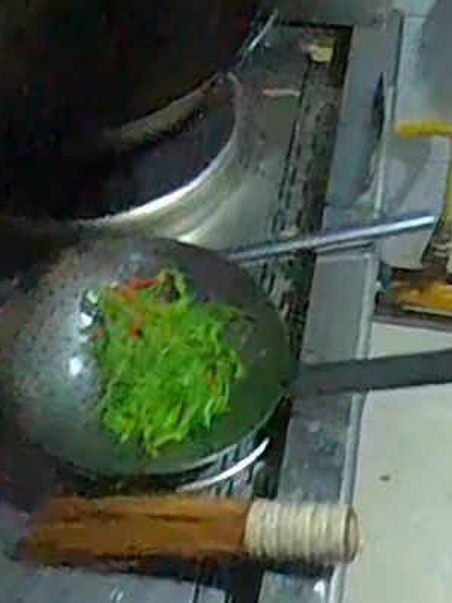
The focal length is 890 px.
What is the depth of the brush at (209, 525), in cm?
77.4
